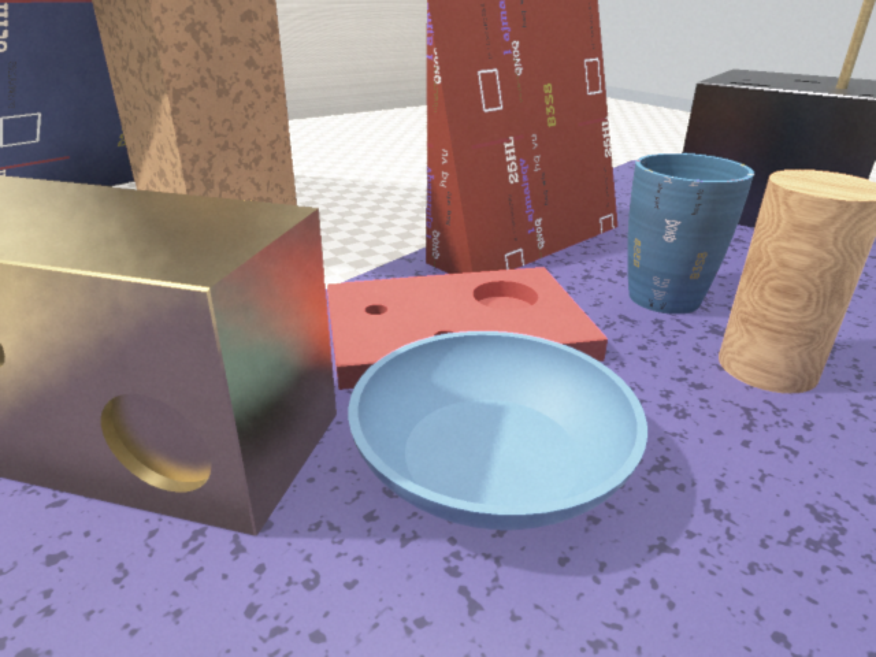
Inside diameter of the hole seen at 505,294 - 1 inch
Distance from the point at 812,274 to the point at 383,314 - 6 inches
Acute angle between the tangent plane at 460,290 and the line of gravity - 90 degrees
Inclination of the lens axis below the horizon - 30 degrees
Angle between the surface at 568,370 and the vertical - 27 degrees
